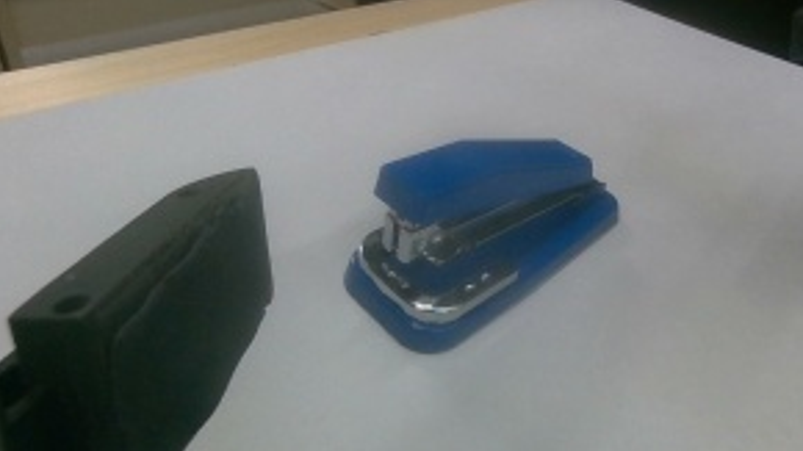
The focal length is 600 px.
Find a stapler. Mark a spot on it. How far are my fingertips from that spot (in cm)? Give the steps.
Where the fingertips would meet: at (542, 186), depth ≈ 11.2 cm
Stapler: at (502, 206), depth ≈ 24.4 cm
Ahead = object depth - fingertip depth = 24.4 - 11.2 = 13.2 cm
Right of the fingertips ≈ -0.4 cm
Down from the fingertips ≈ 1.6 cm
Straight-line distance = √(ahead² + right² + down²) = √(13.2² + (-0.4)² + 1.6²) = 13.3 cm
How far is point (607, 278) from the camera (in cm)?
26.2
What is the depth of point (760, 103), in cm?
45.3
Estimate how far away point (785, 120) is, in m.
0.433
